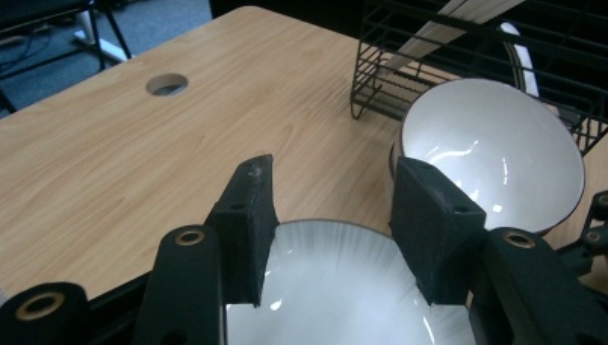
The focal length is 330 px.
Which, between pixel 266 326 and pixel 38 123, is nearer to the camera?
pixel 266 326

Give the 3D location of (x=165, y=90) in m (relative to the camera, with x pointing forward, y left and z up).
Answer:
(0.388, 0.164, 0.098)

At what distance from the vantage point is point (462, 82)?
0.230m

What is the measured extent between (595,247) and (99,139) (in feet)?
1.305

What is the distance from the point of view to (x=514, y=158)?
22.0cm

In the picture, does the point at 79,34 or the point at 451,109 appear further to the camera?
the point at 79,34

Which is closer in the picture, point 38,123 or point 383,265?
point 383,265

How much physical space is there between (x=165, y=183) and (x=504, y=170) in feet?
0.880

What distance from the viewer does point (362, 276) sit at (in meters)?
0.223

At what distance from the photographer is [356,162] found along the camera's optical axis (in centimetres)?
32.0

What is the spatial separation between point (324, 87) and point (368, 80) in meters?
0.061

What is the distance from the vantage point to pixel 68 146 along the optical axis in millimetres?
319

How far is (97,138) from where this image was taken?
1.078ft

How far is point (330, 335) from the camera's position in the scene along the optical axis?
0.666 feet

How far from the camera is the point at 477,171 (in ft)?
0.718

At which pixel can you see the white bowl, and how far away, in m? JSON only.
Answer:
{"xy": [489, 150], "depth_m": 0.223}

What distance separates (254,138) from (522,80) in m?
0.248

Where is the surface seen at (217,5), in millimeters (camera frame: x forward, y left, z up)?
(1357, 360, 693)
